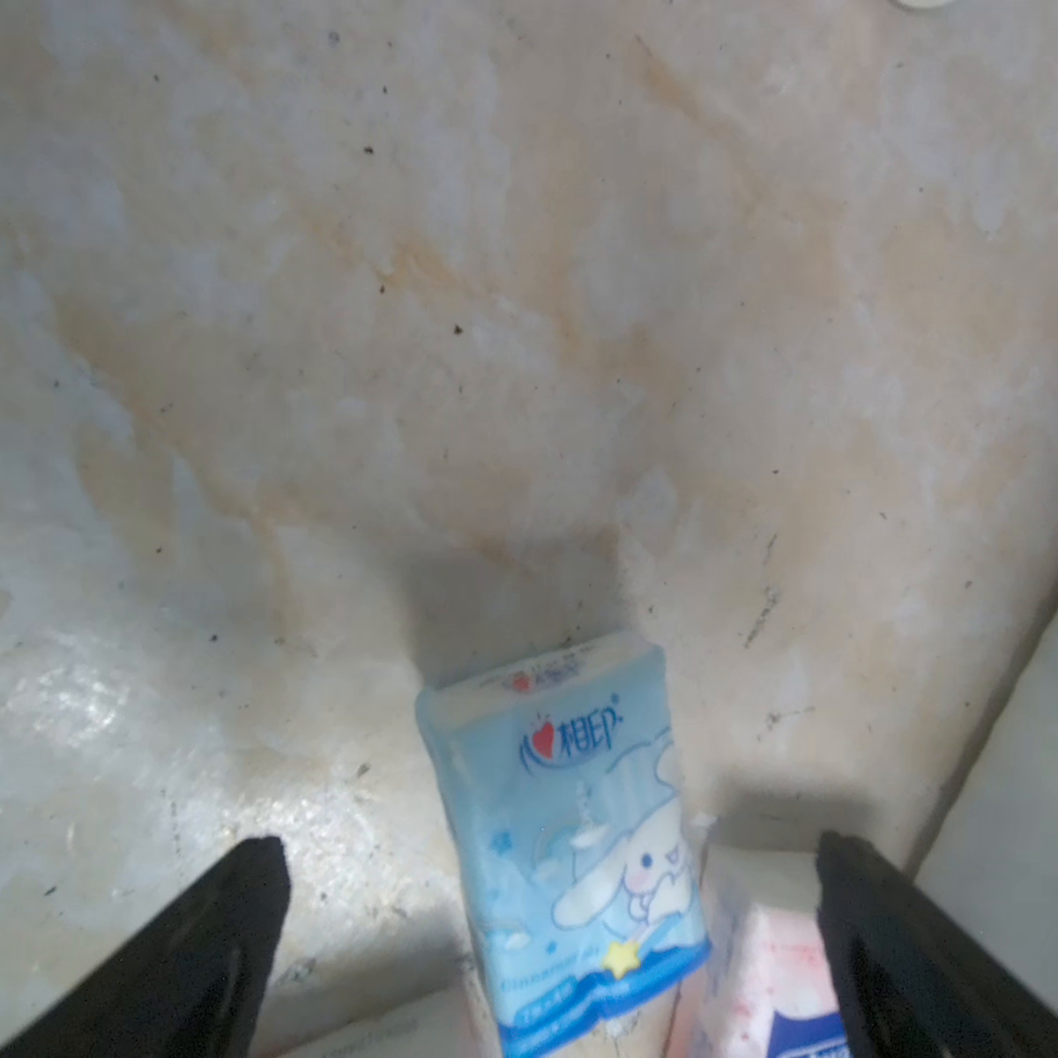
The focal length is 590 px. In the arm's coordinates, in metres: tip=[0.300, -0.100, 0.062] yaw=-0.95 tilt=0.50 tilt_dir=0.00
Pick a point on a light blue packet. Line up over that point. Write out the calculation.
Light blue packet: at (560, 780)
Going straight down, the gripper lands at: (540, 815)
Gap right in the picture ≈ 0.004 m
Gap up in the picture ≈ 0.006 m
Picture right, in the arm's axes = (cos(yaw), sin(yaw)) = (cos(-0.95), sin(-0.95)) = (0.582, -0.813)
Picture up, in the arm's axes = (-sin(yaw), cos(yaw)) = (0.813, 0.582)
Move = gap right × picture right + gap up × picture up = 0.004 × (0.582, -0.813) + 0.006 × (0.813, 0.582) = (0.007, 0.000) m
New position = tip + move = (0.300, -0.100) + (0.007, 0.000) = (0.307, -0.100) m
Distance to move = √(0.007² + 0.000²) = 0.007 m
Already lined up (within 0.02 m)? 0.007 < 0.02, so yes
